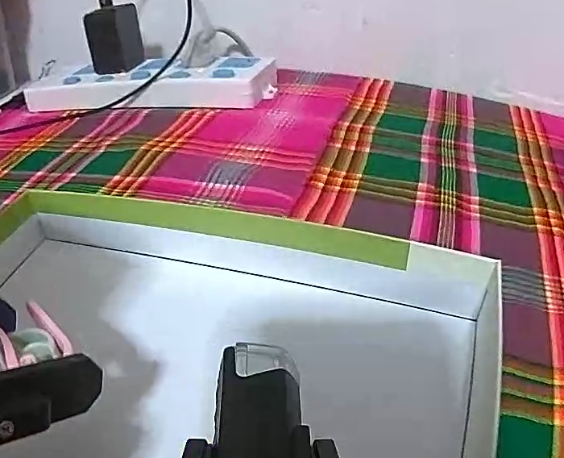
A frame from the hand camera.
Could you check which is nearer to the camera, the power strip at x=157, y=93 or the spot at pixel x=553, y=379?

the spot at pixel x=553, y=379

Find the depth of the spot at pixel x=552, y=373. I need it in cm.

roughly 18.3cm

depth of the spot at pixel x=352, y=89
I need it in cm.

roughly 45.3cm

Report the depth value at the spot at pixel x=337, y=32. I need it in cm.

roughly 46.9cm

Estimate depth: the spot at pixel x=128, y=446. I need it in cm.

roughly 16.2cm

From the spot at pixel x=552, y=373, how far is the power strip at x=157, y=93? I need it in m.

roughly 0.378m

